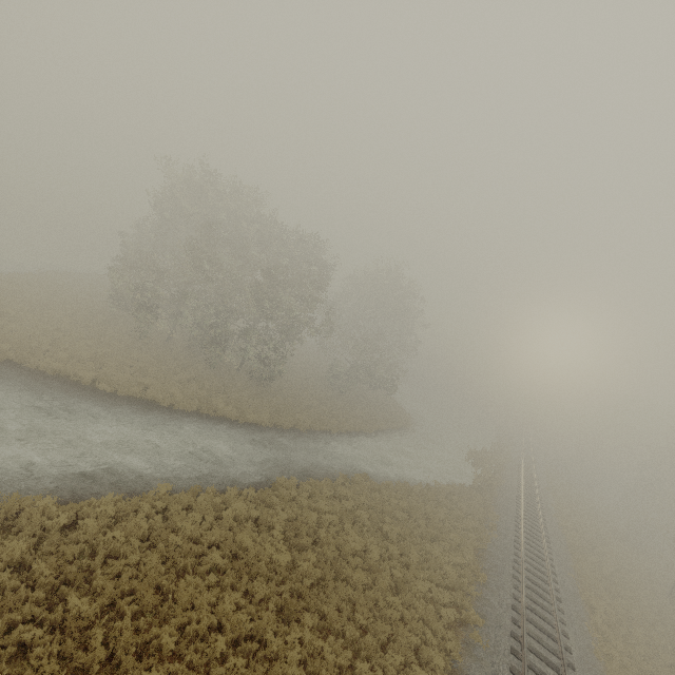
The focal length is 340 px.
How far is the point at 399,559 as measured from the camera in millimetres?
16141

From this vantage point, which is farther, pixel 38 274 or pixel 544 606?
pixel 38 274

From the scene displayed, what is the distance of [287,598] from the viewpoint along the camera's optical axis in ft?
36.2

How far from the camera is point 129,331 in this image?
29078 millimetres

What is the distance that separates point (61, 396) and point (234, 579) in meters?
13.5

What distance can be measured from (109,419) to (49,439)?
3072 mm

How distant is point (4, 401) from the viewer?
15.4m

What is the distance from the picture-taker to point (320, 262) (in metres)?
31.0

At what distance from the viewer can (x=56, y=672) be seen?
759 cm

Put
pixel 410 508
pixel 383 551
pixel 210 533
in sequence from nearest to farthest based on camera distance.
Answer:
pixel 210 533 < pixel 383 551 < pixel 410 508

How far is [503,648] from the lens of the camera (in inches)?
517

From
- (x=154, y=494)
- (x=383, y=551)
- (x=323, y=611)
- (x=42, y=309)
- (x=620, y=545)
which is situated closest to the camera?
(x=323, y=611)

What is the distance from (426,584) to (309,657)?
23.6 feet

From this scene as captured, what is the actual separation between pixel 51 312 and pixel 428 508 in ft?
102

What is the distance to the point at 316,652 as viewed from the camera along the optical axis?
10.5 m

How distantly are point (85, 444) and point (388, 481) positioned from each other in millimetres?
17527

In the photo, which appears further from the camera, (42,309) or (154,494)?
(42,309)

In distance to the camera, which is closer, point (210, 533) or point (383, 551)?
point (210, 533)

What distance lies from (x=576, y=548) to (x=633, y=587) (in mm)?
3640

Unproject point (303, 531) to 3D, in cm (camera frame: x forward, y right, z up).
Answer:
(1506, -153, -864)
